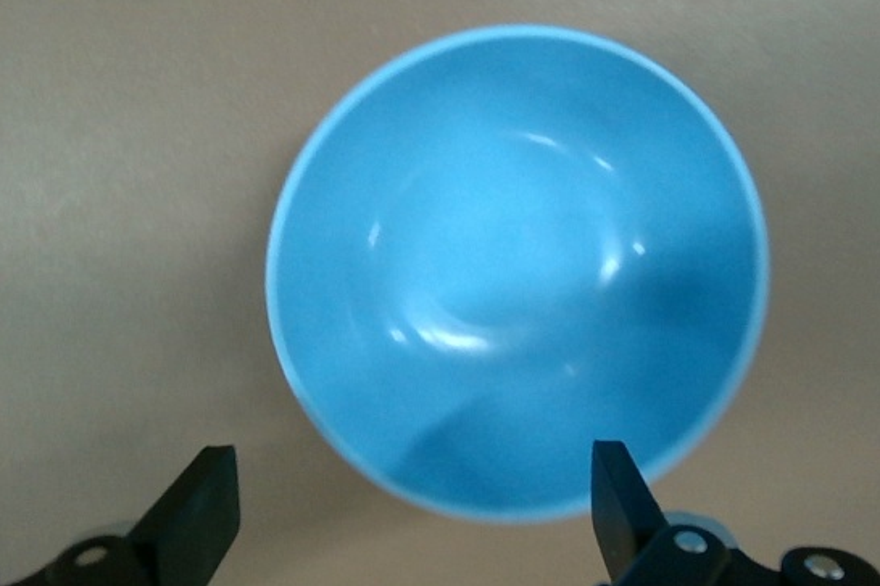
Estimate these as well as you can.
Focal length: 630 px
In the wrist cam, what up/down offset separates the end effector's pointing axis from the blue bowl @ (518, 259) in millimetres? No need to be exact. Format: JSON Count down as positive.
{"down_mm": -45}
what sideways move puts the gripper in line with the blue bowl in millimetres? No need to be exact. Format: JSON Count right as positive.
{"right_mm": 31}
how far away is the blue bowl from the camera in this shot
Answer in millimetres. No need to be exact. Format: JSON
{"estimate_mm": 210}
